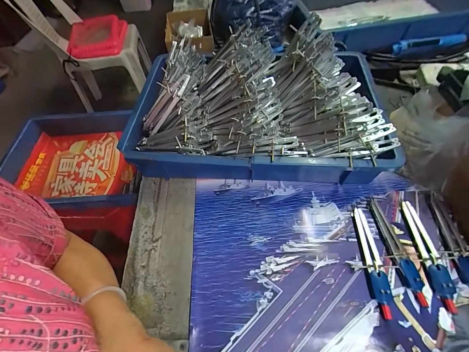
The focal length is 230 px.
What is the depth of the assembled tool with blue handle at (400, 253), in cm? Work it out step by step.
Edges: (370, 197), (424, 307)
True span: about 17.2 cm
Span in the image = sqrt((424 - 370)^2 + (307 - 197)^2) = 123 px
Distance = focal length * true span / span in the image = 230 * 17.2 / 123 = 32.2 cm
